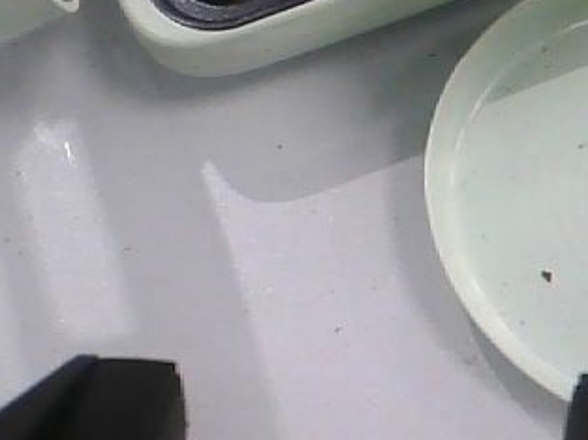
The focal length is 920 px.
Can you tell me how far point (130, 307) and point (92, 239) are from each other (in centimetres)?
3.2

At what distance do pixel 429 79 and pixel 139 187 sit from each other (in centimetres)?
12.2

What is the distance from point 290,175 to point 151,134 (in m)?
0.059

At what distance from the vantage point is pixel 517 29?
35.2 cm

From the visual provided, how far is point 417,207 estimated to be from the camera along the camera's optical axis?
13.67 inches

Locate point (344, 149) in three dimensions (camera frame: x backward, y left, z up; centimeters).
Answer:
(-36.1, -2.0, 2.8)

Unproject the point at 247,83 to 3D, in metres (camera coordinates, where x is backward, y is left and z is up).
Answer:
(-0.377, 0.019, 0.055)

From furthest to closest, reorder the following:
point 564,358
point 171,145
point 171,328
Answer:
1. point 171,145
2. point 171,328
3. point 564,358

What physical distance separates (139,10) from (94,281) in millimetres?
102

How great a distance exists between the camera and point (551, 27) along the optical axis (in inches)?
14.04

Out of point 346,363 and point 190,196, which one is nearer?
point 346,363

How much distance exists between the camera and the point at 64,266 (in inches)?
14.11

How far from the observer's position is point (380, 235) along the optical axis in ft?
1.133

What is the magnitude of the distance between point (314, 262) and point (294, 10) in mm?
92

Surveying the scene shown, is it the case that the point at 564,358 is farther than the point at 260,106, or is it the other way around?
the point at 260,106

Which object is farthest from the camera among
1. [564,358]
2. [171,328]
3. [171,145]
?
[171,145]

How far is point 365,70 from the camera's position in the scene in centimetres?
37.2

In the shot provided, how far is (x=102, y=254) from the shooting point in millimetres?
358

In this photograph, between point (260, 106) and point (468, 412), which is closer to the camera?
point (468, 412)

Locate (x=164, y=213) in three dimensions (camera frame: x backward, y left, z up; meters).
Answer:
(-0.361, 0.049, 0.003)

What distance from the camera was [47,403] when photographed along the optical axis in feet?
0.326

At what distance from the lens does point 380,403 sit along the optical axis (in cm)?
32.3

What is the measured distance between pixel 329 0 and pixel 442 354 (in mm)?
131
